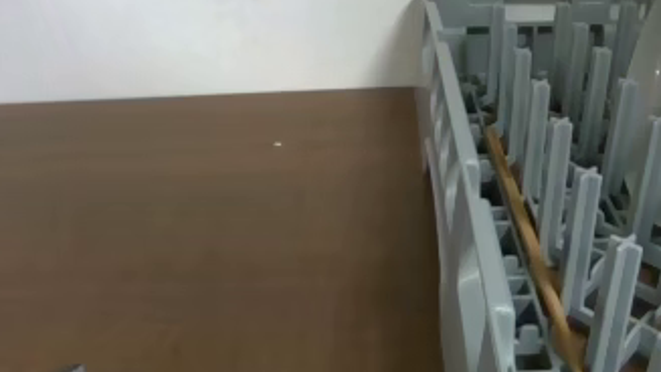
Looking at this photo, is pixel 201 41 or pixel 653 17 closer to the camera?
pixel 653 17

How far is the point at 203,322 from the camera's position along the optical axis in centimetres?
36.6

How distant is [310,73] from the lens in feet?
2.018

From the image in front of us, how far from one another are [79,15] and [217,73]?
0.126 m

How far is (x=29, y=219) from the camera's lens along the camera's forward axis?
468mm

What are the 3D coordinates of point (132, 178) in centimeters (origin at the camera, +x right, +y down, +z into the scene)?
(-14.4, -0.6, 50.4)

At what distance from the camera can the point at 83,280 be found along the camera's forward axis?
40.7cm

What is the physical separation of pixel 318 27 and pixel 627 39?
276 mm

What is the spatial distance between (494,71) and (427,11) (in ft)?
0.299

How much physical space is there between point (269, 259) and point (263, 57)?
10.19 inches

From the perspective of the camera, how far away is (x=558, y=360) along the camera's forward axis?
0.293 meters

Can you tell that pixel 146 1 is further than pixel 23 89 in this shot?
No

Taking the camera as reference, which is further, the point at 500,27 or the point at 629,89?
the point at 500,27

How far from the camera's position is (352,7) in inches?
22.82

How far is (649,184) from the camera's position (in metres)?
0.352

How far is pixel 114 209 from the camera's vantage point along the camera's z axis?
47.0 centimetres

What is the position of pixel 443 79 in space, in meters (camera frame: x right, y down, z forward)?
(0.063, -0.059, 0.358)
